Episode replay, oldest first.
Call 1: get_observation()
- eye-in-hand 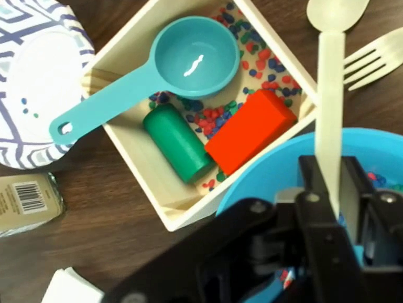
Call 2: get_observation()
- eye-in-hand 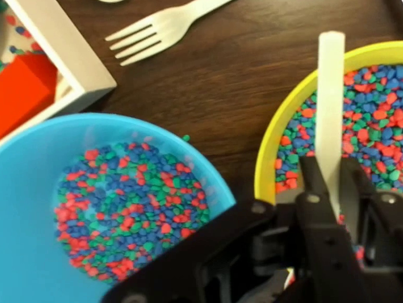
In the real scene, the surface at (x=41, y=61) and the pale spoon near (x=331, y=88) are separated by 204 mm, point to point.
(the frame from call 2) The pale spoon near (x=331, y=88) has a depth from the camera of 158 mm.
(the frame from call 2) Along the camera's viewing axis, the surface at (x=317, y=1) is 267 mm out.
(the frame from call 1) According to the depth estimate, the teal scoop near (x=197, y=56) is 284 mm from the camera.
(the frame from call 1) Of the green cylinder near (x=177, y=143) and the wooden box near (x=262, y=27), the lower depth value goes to the wooden box.
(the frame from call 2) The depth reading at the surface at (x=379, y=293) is 84 mm.
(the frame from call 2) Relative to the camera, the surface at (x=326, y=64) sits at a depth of 158 mm.
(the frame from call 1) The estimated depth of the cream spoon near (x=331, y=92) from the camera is 156 mm.
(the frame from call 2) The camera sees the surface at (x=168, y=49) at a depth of 286 mm.
